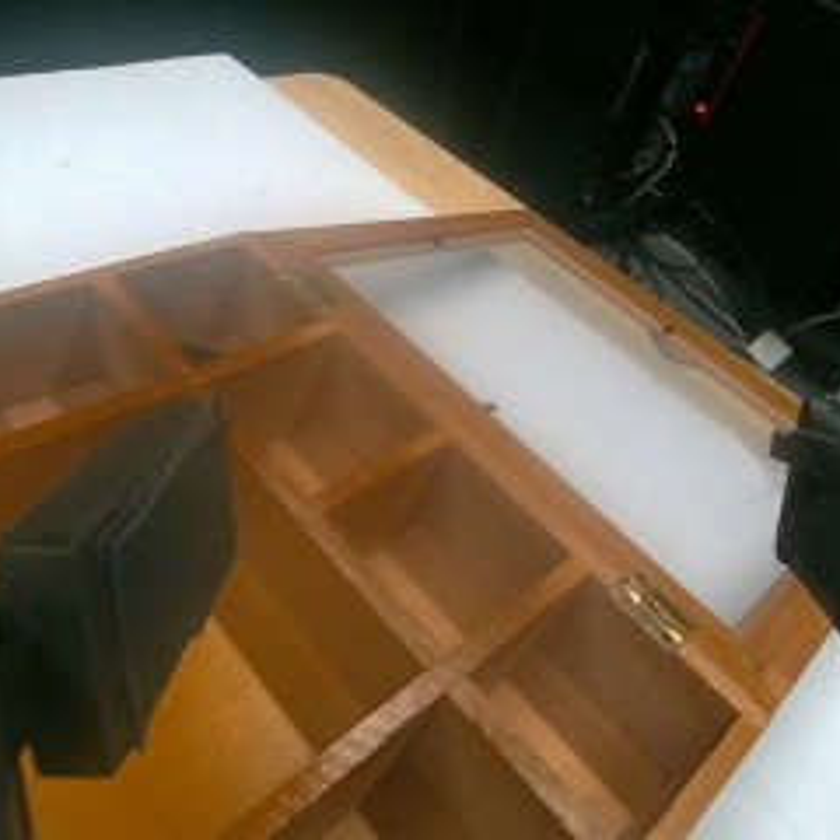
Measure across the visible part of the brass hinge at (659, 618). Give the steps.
Actual span ≈ 2.5 cm
Edges: (621, 583), (685, 642)
Span in pixels = sqrt((685 - 621)^2 + (642 - 583)^2) = 87 px
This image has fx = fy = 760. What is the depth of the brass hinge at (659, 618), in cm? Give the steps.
Distance = focal length * actual span / span in pixels = 760 * 2.5 / 87 = 21.8 cm
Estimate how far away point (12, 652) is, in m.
0.06
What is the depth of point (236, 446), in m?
0.23
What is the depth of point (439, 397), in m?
0.27
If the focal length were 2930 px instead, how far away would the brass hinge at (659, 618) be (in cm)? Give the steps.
Distance = focal length * actual span / span in pixels = 2930 * 2.5 / 87 = 84.2 cm
